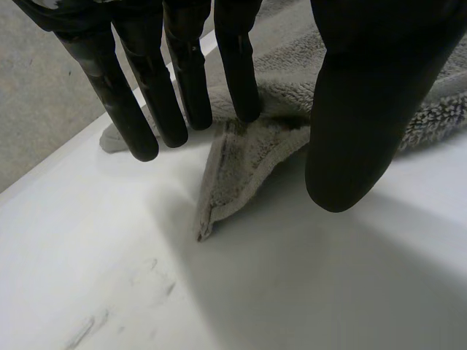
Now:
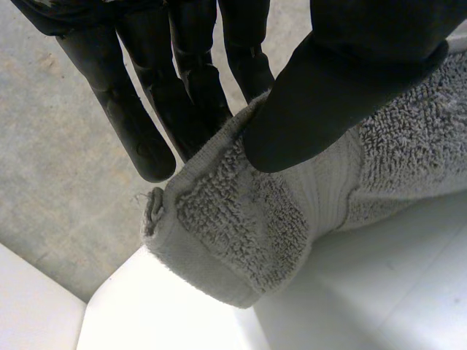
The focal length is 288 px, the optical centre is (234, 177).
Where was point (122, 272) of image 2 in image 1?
[8, 191]
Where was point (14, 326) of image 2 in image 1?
out of view
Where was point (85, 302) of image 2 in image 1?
out of view
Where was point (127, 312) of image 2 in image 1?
out of view
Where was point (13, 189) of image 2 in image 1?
out of view
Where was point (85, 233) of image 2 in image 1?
out of view
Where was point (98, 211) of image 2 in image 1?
out of view
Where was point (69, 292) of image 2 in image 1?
out of view
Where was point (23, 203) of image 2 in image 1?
out of view
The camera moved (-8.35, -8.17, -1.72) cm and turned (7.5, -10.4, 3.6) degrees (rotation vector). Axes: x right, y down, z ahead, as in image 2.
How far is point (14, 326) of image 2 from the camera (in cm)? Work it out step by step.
Same point in image 1: out of view, so can't triangulate
Depth ≈ 44.3 cm
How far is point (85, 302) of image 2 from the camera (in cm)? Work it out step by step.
Same point in image 1: out of view, so can't triangulate
Depth ≈ 64.5 cm
